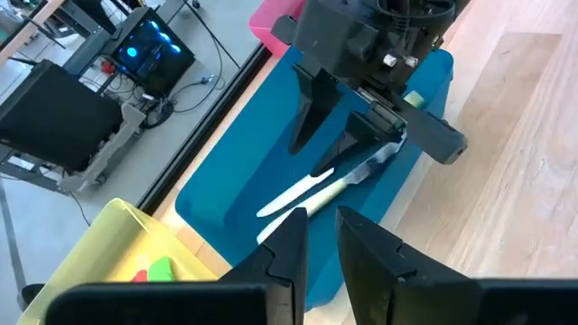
From the fingertips, the distance to the blue tray at (249, 170) comes to 27 centimeters.
Looking down the gripper's axis, the fingertips are behind the cream-handled knife at (302, 186) by 20 centimeters.
